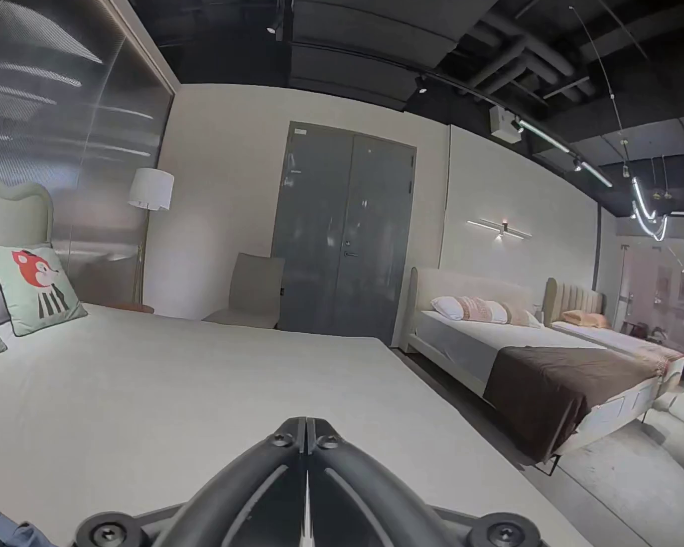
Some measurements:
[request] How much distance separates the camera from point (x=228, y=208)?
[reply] Point (x=228, y=208) sits about 2.67m away.
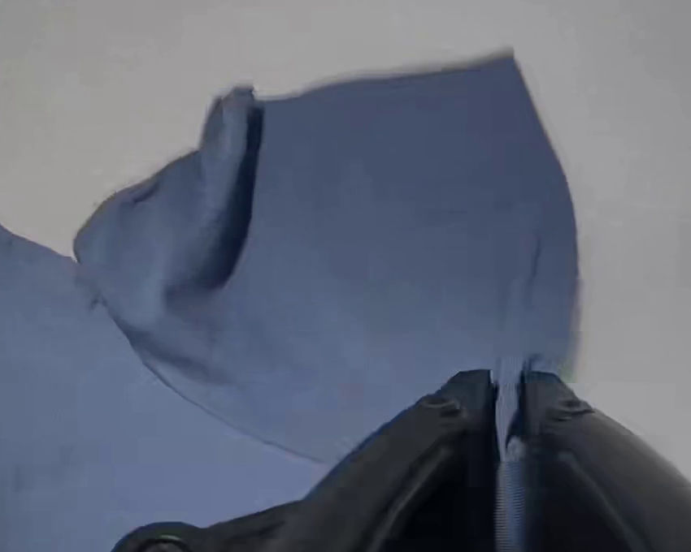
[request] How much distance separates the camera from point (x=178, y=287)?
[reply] Point (x=178, y=287) sits about 0.19m away.
